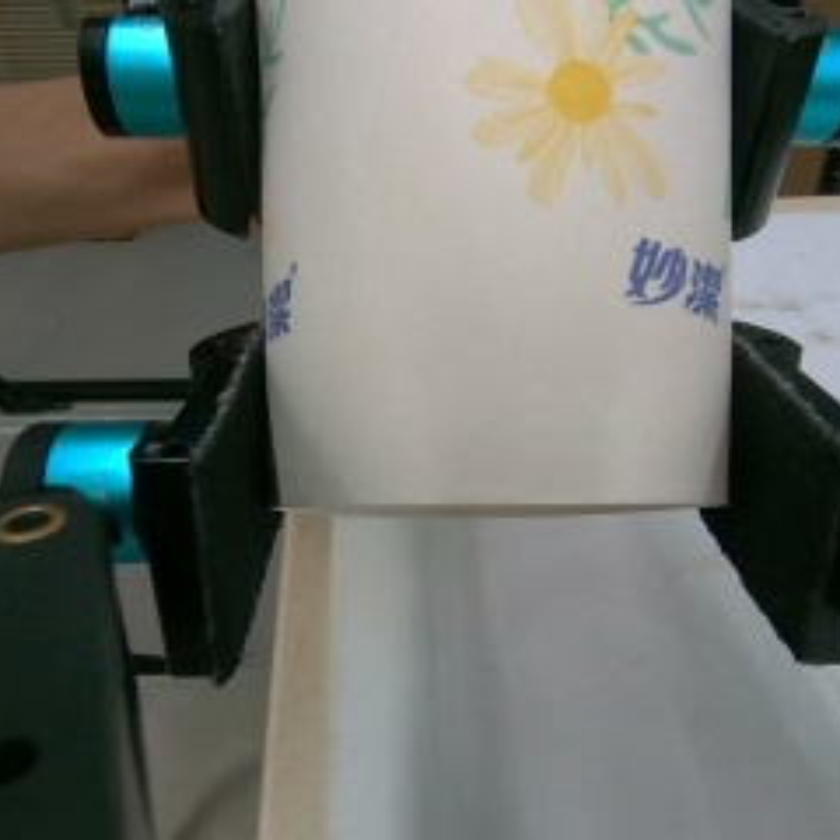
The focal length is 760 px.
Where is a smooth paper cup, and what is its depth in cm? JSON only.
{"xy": [495, 201], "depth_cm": 7.9}
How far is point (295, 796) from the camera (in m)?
0.188
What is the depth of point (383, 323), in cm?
8.1
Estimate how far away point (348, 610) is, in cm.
23.9
